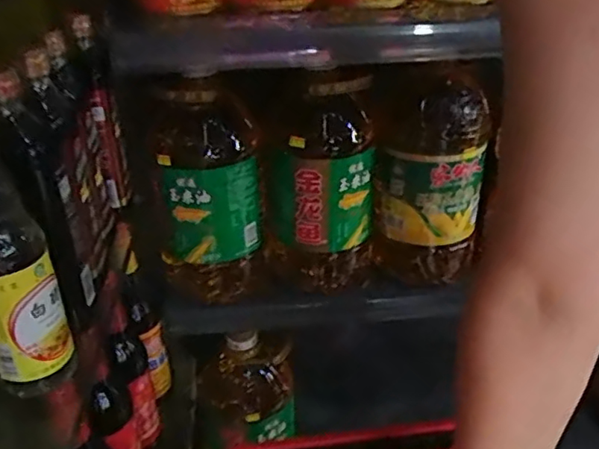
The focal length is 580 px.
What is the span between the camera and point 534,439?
0.399 meters

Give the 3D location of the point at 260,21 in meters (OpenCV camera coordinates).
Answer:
(-0.046, -0.239, 0.682)

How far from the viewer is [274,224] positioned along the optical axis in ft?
2.741

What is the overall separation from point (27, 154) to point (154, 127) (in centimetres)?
29.7

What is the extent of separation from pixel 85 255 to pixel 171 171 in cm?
21.4

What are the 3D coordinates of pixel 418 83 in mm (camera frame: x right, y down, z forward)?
(161, -192, 793)

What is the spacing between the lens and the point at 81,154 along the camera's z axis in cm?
55.7

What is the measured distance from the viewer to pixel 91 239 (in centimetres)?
57.5

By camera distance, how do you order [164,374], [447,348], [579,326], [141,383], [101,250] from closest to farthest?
[579,326], [101,250], [141,383], [164,374], [447,348]

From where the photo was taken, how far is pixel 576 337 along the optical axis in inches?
14.63

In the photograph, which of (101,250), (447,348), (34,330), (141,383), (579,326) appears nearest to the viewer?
(579,326)

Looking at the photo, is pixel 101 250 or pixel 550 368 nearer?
pixel 550 368

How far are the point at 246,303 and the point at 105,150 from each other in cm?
31.9

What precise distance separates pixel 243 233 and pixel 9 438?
1.330 feet

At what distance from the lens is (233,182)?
2.492ft

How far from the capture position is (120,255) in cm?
72.2

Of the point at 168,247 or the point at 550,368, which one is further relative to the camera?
the point at 168,247

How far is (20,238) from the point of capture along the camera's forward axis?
0.403 m

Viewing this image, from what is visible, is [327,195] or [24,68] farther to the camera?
[327,195]

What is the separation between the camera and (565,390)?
0.390 metres

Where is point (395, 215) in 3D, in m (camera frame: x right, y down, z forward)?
(0.137, -0.013, 0.829)

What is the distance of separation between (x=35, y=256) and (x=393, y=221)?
52.0cm
